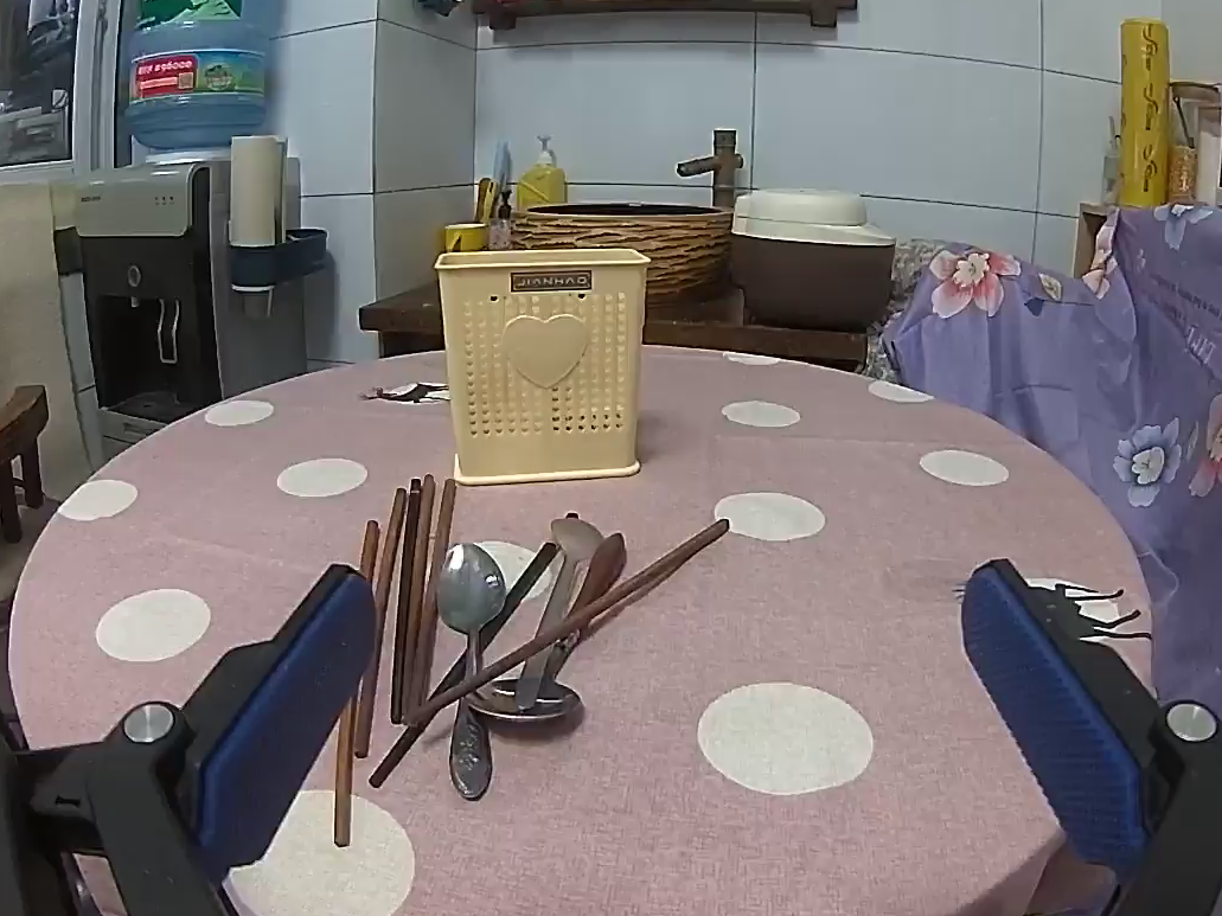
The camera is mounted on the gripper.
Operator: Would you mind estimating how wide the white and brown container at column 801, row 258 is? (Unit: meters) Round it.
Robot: ~0.22 meters.
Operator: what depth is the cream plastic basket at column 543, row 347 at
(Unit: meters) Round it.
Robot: ~0.48 meters.
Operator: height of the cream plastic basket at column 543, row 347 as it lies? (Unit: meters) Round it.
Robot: ~0.15 meters.
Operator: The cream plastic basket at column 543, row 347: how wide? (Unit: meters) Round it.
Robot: ~0.13 meters.
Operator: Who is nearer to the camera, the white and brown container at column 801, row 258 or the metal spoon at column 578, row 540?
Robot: The metal spoon.
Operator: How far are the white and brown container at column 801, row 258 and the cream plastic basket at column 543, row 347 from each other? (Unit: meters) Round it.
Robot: ~0.55 meters.
